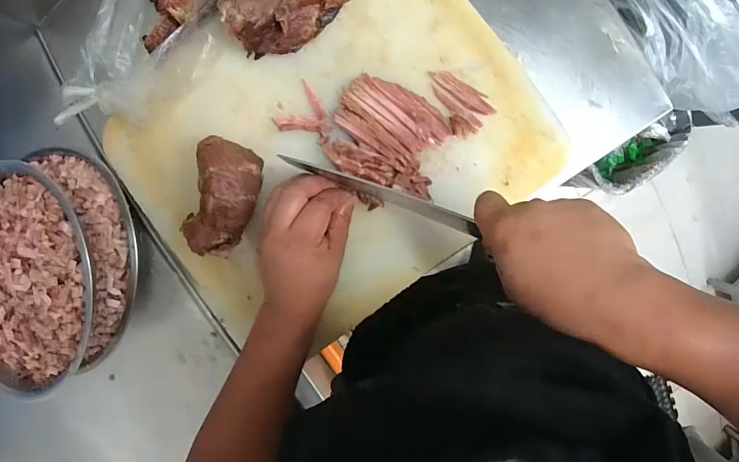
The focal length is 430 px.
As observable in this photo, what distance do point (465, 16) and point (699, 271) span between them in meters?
1.452

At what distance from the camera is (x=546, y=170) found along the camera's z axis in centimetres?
40.3

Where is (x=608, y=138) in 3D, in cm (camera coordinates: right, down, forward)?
(26.9, -11.5, 43.2)

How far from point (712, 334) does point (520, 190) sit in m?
0.247

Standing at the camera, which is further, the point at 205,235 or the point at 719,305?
the point at 205,235

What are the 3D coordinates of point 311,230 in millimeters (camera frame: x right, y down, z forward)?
(-47, 0, 348)

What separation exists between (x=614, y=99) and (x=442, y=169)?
23.4 cm

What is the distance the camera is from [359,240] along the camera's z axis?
1.357 feet

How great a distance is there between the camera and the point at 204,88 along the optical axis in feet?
1.269

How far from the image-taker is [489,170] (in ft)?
1.322

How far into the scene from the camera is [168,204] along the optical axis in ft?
1.332

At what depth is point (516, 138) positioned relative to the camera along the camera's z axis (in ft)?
1.316

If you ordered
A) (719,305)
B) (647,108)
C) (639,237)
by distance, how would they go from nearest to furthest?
(719,305) < (647,108) < (639,237)

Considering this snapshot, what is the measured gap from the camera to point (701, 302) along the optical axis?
0.191 metres

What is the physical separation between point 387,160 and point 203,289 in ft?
0.745

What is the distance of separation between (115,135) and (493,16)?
419mm

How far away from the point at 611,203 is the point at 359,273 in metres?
1.208

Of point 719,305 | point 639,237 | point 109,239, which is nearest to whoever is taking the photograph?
point 719,305

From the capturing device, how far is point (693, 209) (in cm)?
123.2

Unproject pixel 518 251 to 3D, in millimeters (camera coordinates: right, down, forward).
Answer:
(88, 10, 246)

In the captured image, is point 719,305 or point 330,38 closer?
point 719,305

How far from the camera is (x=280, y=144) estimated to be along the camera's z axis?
40.4 centimetres
